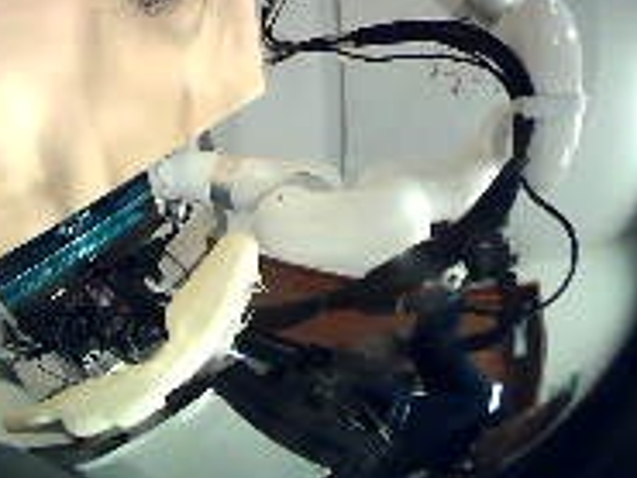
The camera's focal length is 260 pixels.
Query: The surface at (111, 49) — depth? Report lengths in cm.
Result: 20.1
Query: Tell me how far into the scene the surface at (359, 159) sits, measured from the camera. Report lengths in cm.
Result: 129.5
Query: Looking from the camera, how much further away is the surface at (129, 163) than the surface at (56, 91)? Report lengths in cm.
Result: 15.1
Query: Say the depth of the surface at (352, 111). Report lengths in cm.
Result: 112.5
